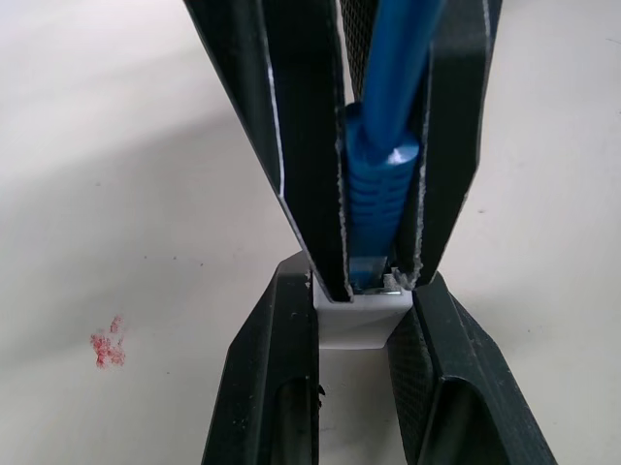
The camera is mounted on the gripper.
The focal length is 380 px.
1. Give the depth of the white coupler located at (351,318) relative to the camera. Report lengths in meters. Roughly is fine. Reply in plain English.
The distance from the camera to the white coupler located at (351,318) is 0.07 m.
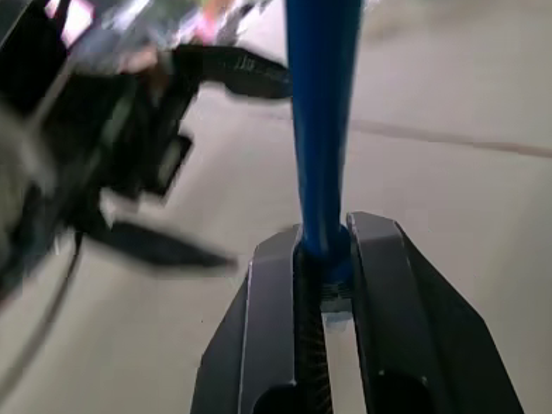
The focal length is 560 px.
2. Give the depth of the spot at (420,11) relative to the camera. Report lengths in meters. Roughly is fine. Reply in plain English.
The distance from the camera to the spot at (420,11) is 0.47 m.
